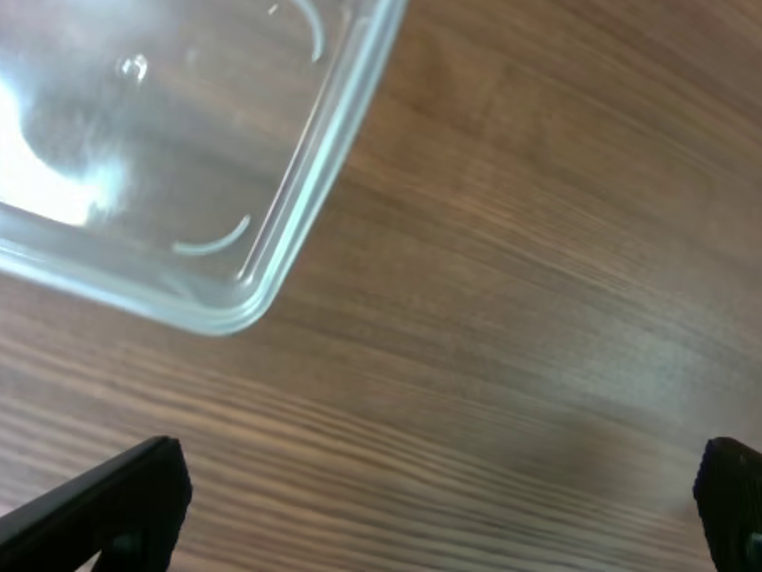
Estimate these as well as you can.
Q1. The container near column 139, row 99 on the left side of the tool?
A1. yes

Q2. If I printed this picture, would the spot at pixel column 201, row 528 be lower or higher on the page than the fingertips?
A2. lower

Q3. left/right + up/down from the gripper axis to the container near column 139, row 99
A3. 148 millimeters left / 34 millimeters up

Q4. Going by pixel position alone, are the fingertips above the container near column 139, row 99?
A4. no

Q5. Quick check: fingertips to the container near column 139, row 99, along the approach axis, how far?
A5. roughly 197 millimeters

